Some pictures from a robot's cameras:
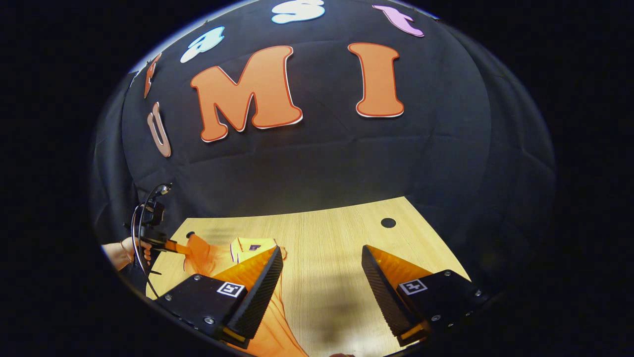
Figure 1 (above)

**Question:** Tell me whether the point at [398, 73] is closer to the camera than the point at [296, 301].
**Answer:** nope

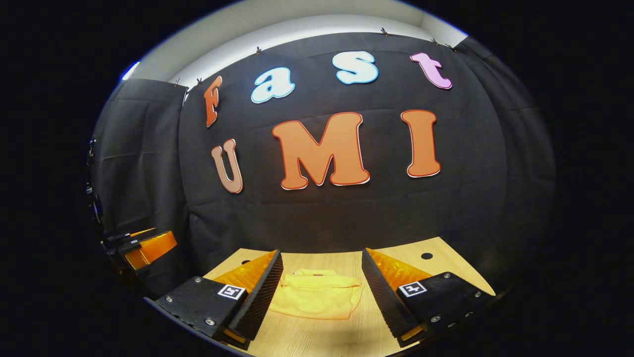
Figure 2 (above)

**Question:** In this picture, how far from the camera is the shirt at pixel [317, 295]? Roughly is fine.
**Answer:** about 0.41 m

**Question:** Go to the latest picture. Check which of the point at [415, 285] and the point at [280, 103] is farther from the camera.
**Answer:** the point at [280, 103]

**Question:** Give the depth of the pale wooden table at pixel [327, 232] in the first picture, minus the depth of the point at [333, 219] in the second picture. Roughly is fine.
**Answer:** -0.16 m

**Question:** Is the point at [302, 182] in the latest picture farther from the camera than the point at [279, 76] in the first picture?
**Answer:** yep

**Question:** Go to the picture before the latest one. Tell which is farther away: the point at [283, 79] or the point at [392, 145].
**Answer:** the point at [392, 145]

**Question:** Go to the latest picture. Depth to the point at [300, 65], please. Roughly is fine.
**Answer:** about 0.56 m

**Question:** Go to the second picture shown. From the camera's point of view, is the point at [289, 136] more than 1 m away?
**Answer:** nope

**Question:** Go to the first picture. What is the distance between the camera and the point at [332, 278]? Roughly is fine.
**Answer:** about 0.35 m

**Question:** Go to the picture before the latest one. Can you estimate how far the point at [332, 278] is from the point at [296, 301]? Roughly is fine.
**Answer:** about 0.12 m

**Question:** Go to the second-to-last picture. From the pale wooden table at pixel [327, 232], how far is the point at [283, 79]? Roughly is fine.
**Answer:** about 0.57 m

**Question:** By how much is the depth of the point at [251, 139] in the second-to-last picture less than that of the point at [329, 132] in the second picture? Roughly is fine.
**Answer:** 0.12 m

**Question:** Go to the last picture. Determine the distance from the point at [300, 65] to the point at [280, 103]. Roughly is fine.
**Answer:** about 0.26 m

